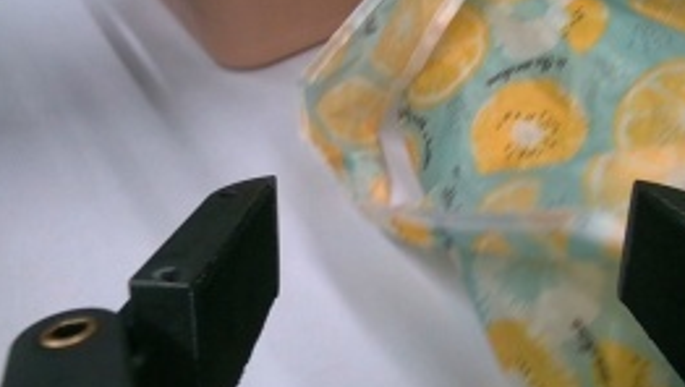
* **further back: point (343, 315) or point (171, 228):** point (171, 228)
* **point (330, 385) depth estimate:** 0.21 meters
* **point (16, 262) distance from lens:** 0.27 meters
* **point (299, 231) or point (35, 6) farther away:** point (35, 6)
* **point (189, 283) range from camera:** 0.07 meters
* **straight-line distance point (16, 262) to point (171, 228):** 0.07 meters
